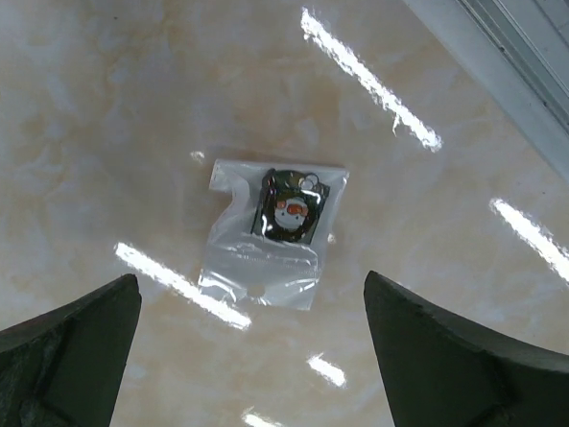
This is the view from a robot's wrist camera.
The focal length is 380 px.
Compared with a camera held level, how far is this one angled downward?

~65°

